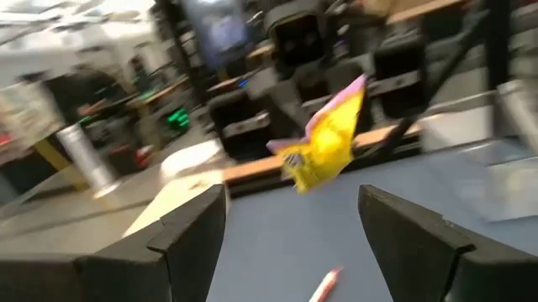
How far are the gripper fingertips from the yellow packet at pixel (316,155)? Estimated at 5.2 cm.
